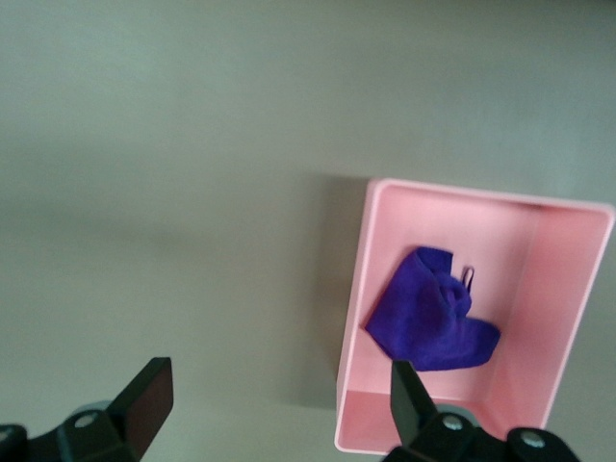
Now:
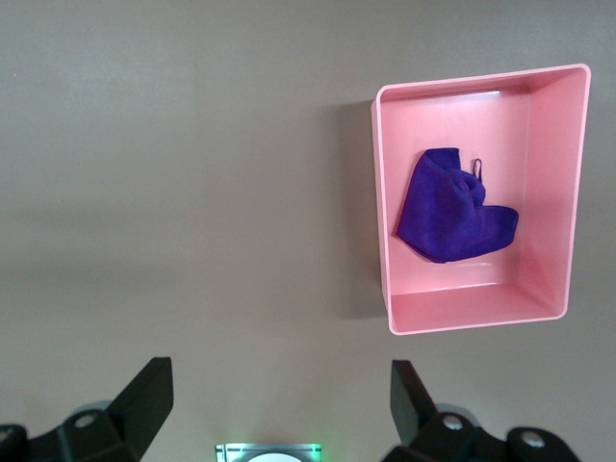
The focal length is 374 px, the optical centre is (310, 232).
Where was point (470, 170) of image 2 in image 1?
[460, 277]
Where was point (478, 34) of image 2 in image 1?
[500, 136]
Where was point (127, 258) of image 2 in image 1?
[52, 290]
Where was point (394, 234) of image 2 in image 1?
[363, 327]
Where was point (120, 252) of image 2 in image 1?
[45, 282]
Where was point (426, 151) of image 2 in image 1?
[418, 248]
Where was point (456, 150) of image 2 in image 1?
[450, 254]
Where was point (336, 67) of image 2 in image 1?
[338, 135]
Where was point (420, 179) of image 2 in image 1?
[404, 276]
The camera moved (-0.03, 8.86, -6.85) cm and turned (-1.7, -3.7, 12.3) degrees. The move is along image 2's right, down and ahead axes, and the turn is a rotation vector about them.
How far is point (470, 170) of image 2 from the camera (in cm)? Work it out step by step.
In image 1: (460, 277)
Lens distortion: small
With the camera's turn undone = (460, 277) rotated by (1.7, 3.7, -12.3) degrees = (494, 231)
Parallax in y = 231 - 170 = 61 px
Pixels from centre = 231 - 232 = -1 px
Depth = (focal length * move down - pixels from centre * move ahead) / parallax = (374 * 8.86 - (-1) * (-6.85)) / 61 = (3313.64 - 6.85) / 61 = 3306.79 / 61 = 54.2 cm
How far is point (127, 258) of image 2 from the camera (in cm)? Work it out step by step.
In image 1: (52, 290)
Lens distortion: small
With the camera's turn undone = (52, 290) rotated by (1.7, 3.7, -12.3) degrees = (103, 325)
Parallax in y = 325 - 258 = 67 px
Pixels from centre = 325 - 232 = 93 px
Depth = (focal length * move down - pixels from centre * move ahead) / parallax = (374 * 8.86 - 93 * (-6.85)) / 67 = (3313.64 - (-637.05)) / 67 = 3950.69 / 67 = 59.0 cm
